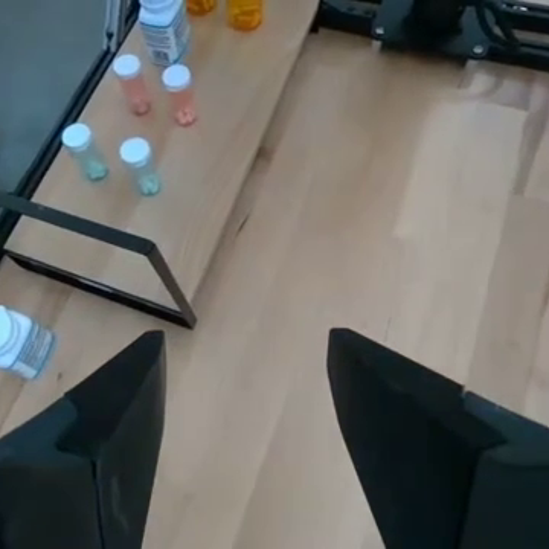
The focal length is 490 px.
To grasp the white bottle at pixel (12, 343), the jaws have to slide left.
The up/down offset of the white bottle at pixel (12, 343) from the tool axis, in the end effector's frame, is 15.0 cm down.
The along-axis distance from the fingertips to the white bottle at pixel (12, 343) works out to 27.2 cm.
